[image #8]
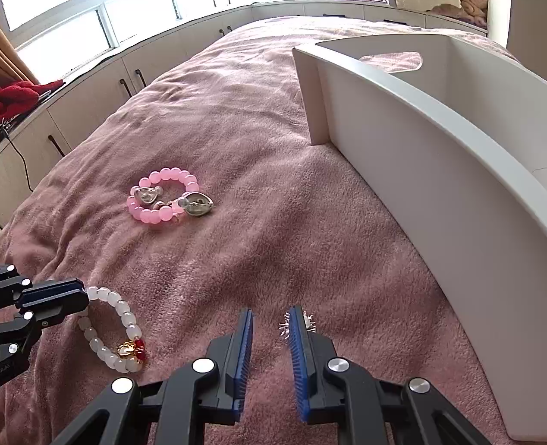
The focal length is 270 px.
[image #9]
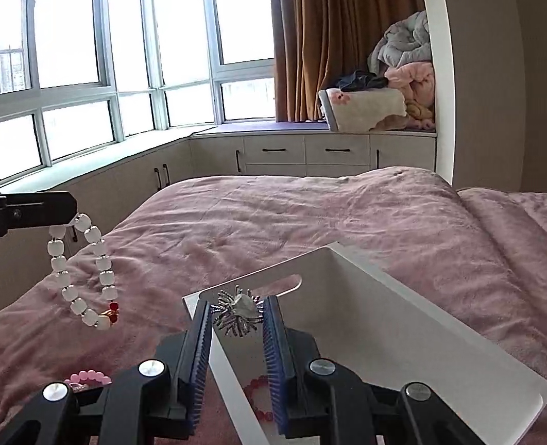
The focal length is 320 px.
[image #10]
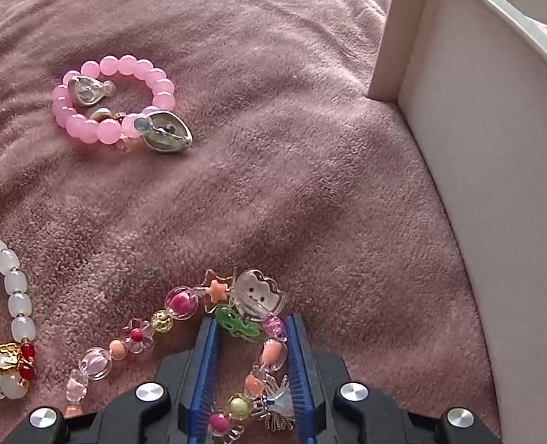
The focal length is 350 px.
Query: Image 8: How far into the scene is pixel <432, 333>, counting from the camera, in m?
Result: 0.119 m
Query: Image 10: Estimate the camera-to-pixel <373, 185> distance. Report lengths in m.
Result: 0.154 m
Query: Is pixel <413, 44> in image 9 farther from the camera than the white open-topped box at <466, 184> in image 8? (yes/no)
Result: yes
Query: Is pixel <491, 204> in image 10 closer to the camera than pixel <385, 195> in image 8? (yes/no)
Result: yes
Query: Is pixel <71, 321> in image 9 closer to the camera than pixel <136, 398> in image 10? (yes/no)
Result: no
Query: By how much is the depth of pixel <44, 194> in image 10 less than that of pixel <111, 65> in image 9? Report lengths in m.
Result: 1.709 m
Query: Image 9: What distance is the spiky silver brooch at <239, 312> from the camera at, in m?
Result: 0.118 m
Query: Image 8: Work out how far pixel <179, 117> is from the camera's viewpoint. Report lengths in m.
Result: 0.302 m
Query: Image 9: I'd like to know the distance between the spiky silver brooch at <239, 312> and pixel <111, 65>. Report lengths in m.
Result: 2.363 m
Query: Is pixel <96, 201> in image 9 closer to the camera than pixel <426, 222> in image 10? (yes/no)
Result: no
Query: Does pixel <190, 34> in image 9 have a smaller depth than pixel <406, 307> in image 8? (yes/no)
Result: no
